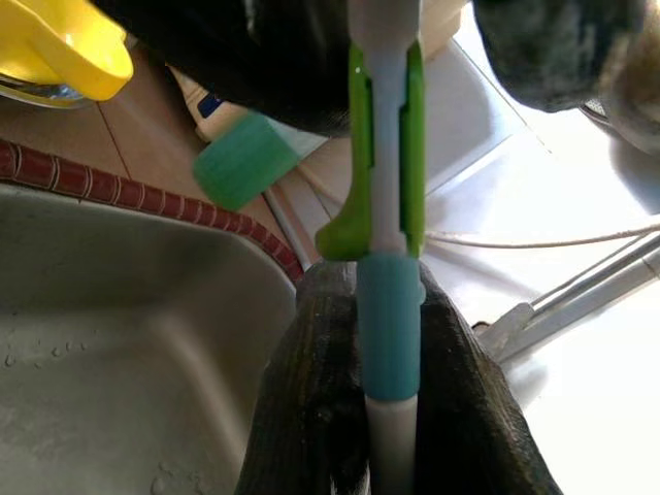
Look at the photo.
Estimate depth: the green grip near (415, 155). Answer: 0.055 meters.
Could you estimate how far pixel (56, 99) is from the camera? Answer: 0.203 meters.
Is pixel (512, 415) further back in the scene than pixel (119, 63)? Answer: No.
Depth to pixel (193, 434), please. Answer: 0.392 meters.
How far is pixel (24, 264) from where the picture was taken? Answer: 0.250 meters.
